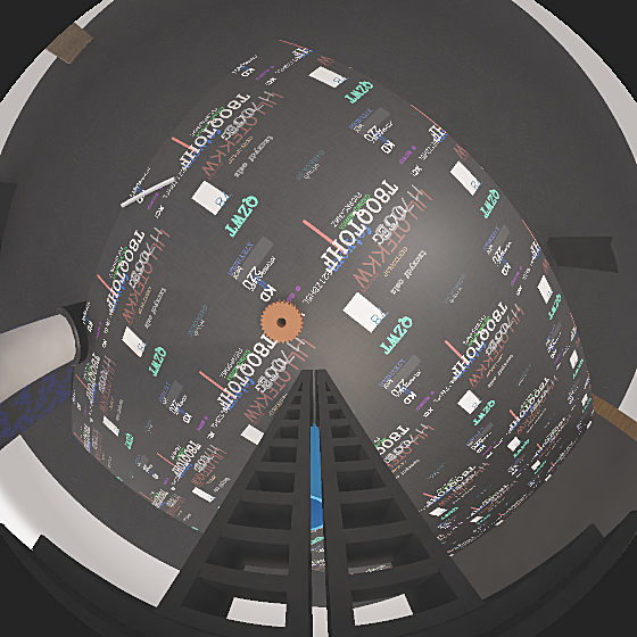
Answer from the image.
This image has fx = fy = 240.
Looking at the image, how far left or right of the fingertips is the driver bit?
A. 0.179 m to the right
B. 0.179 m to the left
B. 0.179 m to the left

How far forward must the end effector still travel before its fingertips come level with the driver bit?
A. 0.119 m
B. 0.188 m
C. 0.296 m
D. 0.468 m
A. 0.119 m

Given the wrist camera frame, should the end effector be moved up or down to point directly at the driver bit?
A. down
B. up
B. up

